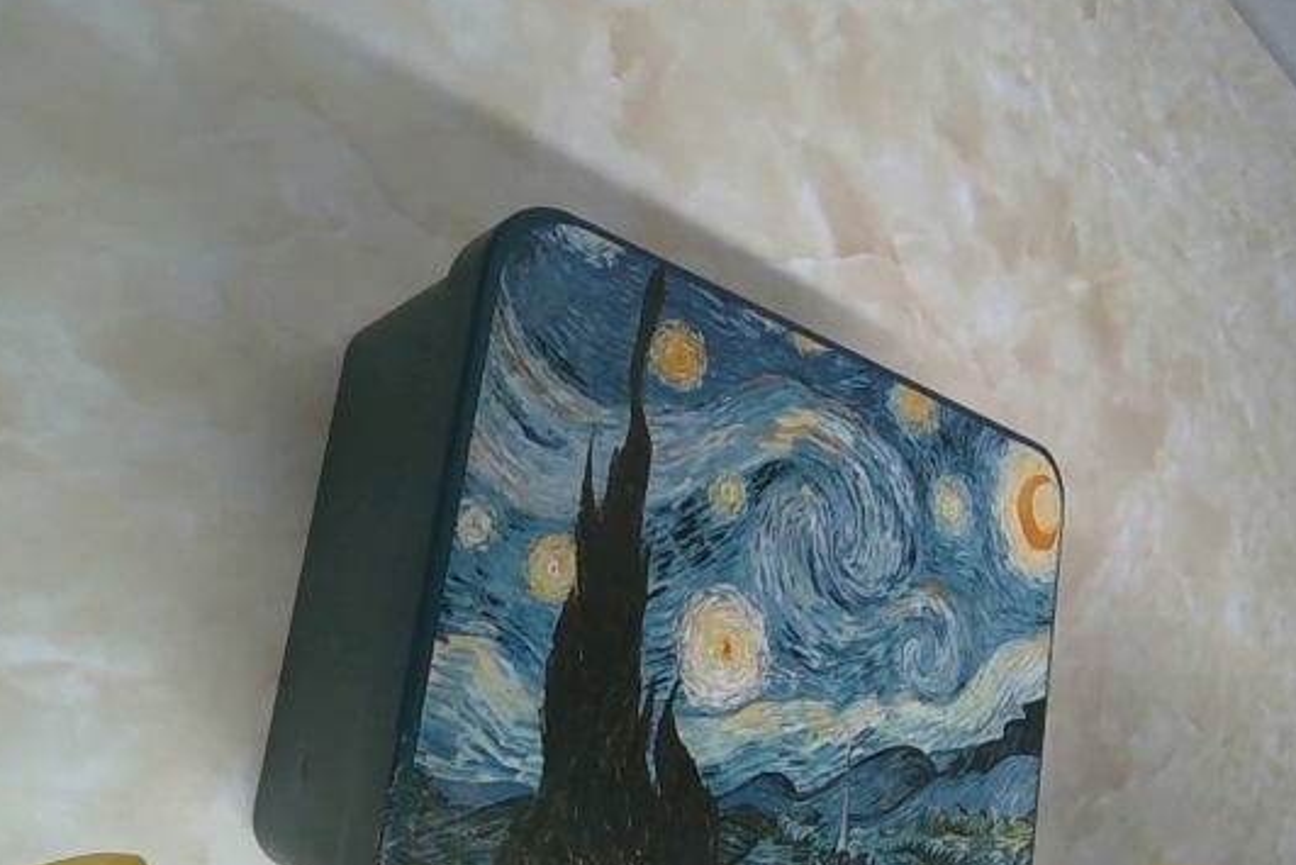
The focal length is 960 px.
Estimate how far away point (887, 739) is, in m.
0.21
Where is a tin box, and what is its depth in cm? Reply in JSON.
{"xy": [744, 629], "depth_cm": 18.4}
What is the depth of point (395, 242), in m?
0.22
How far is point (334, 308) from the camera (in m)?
0.21
